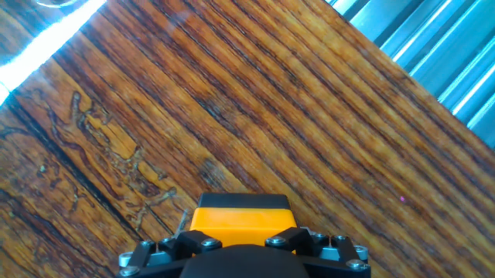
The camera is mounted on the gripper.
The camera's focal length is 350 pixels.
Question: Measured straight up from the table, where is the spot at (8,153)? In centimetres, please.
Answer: 0.0

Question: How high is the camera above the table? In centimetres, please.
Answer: 33.1

